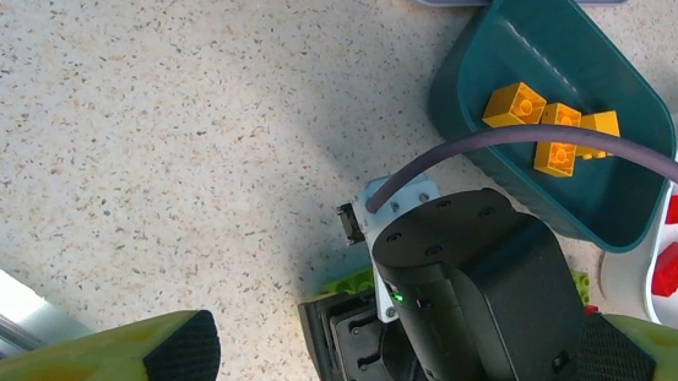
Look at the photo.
Seen from the wrist camera, should the robot steer its gripper left or right to retreat from the pale yellow lego at pixel (513,104)?
left

To get the dark teal dish at pixel (535,39) out of the picture by the longest sideways route, do I slide it left or right?
left

Which way should the gripper drift, left or right, to bump into the dark teal dish at pixel (535,39)?
right

